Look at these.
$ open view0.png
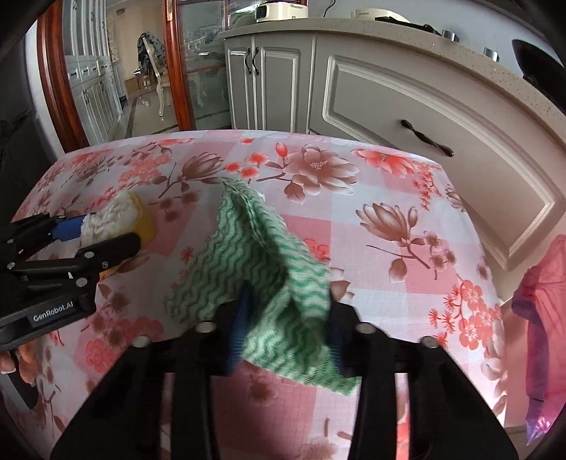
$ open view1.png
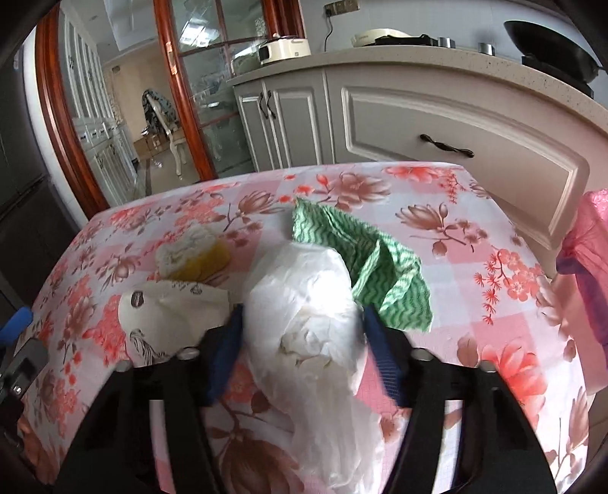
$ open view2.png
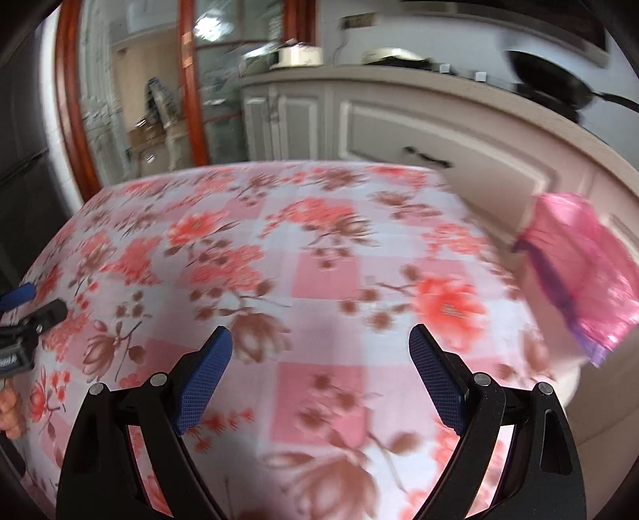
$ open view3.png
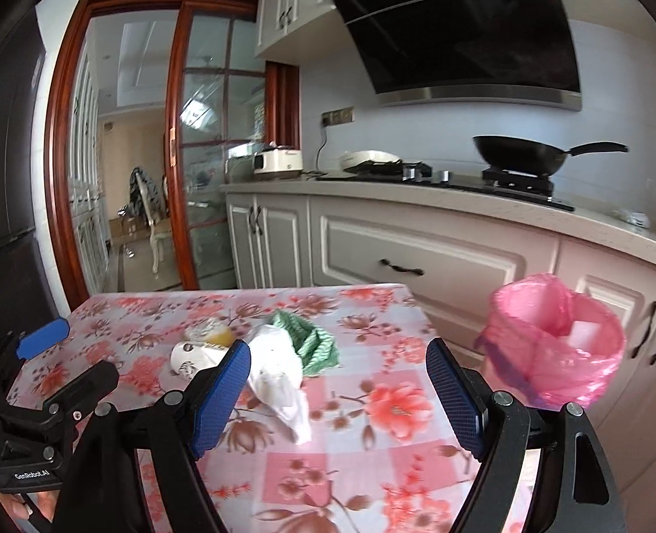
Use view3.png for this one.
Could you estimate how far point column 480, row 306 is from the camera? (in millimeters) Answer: 541
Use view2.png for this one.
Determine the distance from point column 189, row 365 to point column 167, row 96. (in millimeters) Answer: 2895
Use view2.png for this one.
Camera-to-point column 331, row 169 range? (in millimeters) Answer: 395
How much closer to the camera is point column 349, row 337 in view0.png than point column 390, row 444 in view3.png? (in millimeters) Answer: 138
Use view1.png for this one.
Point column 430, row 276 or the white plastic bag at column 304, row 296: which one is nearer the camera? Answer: white plastic bag at column 304, row 296
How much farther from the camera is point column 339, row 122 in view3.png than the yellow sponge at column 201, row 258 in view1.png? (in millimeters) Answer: 1225
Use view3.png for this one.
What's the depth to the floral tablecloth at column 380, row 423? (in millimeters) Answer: 240
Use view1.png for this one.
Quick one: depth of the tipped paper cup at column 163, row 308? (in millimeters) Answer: 120
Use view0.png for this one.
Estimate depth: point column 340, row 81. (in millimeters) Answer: 442
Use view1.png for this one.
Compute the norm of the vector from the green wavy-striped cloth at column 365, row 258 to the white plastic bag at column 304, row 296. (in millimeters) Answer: 61
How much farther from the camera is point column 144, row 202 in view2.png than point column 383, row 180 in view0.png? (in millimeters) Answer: 132
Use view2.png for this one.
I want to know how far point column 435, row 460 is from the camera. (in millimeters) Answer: 102
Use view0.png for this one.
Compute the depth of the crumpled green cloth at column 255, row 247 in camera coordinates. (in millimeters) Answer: 135
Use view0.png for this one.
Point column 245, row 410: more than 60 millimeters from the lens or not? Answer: yes
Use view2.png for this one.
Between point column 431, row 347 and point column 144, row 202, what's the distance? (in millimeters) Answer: 456
